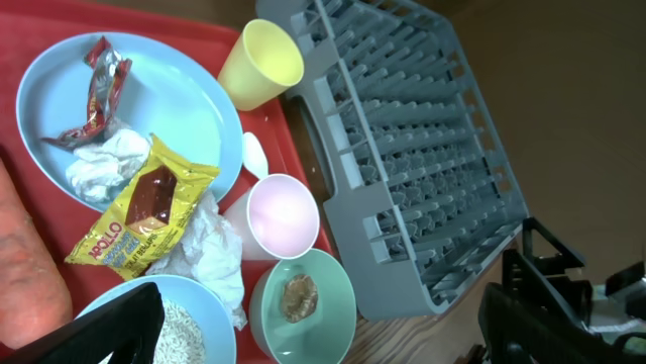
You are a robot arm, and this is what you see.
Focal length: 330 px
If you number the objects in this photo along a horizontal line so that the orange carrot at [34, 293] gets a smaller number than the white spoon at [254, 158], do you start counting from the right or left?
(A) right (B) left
(B) left
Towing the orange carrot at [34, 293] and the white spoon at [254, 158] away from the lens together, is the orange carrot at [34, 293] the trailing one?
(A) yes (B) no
(A) yes
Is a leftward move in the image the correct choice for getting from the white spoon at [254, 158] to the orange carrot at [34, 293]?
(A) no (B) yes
(B) yes
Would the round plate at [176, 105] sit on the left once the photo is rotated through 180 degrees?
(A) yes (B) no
(B) no
